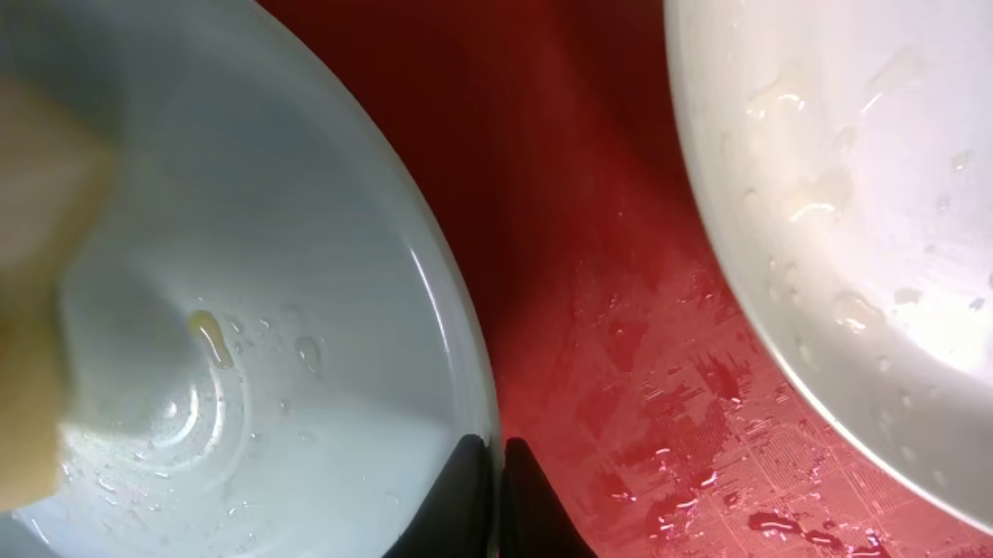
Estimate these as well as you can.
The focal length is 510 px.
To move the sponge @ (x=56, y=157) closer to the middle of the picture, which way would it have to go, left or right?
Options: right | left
right
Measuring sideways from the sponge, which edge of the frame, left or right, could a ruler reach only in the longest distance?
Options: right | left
right
